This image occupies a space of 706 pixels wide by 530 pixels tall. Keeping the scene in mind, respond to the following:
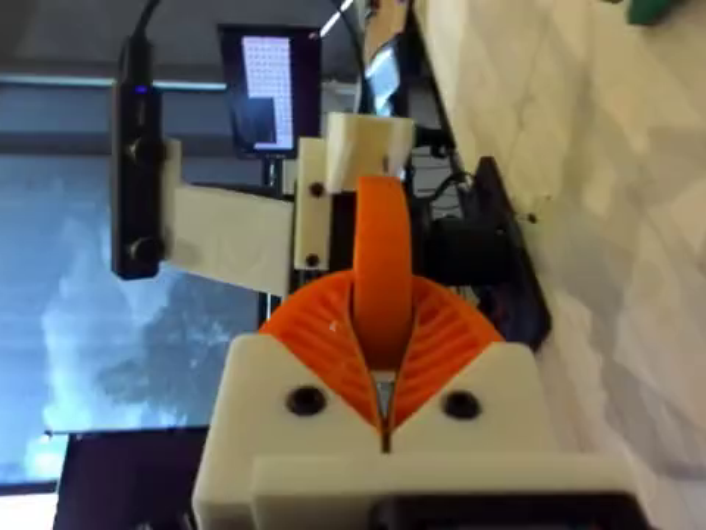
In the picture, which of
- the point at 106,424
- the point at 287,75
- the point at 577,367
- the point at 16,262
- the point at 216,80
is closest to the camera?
the point at 577,367

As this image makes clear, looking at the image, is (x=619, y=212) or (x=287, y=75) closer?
(x=619, y=212)

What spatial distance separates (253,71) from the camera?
1.97 meters

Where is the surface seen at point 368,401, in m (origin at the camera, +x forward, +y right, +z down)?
(0.149, 0.004, 0.038)

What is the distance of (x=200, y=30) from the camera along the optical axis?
10.007ft

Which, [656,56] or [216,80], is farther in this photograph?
[216,80]

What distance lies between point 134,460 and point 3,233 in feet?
4.54

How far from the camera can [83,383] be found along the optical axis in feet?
7.77

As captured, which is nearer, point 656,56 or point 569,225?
point 656,56

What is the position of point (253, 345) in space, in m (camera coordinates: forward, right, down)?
(0.159, -0.029, 0.024)

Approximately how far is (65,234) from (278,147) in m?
1.23

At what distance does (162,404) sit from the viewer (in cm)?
237.3

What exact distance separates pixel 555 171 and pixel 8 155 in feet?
10.15

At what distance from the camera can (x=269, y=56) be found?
193.8 centimetres

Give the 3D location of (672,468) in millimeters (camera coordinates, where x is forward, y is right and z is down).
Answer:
(281, 169, 108)

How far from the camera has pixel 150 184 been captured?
345 mm

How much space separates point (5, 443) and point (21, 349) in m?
0.39

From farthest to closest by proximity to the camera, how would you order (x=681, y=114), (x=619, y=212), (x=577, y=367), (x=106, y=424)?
1. (x=106, y=424)
2. (x=577, y=367)
3. (x=619, y=212)
4. (x=681, y=114)

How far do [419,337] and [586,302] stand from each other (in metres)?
0.24

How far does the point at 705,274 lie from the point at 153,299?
2.56m

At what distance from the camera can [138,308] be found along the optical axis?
8.314 feet

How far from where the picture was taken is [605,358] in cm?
34.1

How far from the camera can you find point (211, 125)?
3.08 meters
